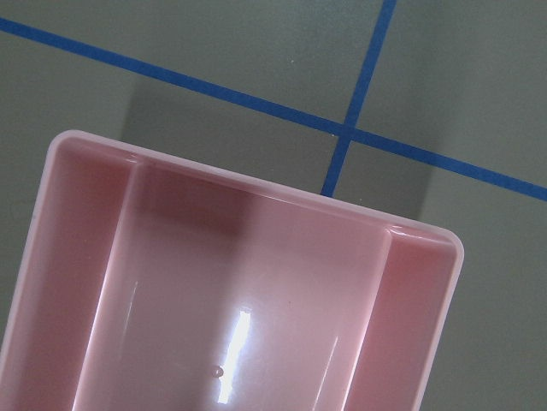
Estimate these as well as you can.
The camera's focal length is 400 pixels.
Give the depth of the point at 27,33 relative to the camera.
1: 32.2cm
2: 60.2cm
1: 32.2cm
What's the depth to the point at 93,157?
1: 51.9cm
2: 26.4cm
3: 37.0cm
4: 18.8cm
2: 26.4cm
Depth estimate for the point at 92,312, please.
1: 32.6cm
2: 19.4cm
1: 32.6cm
Has the point at 233,288 got more than 78cm of space between it and the camera?
1: No
2: Yes
1: No
I'm wondering how far the point at 92,312 is from the point at 233,119.
1: 9.8cm
2: 27.9cm
3: 13.9cm
4: 19.7cm
4: 19.7cm
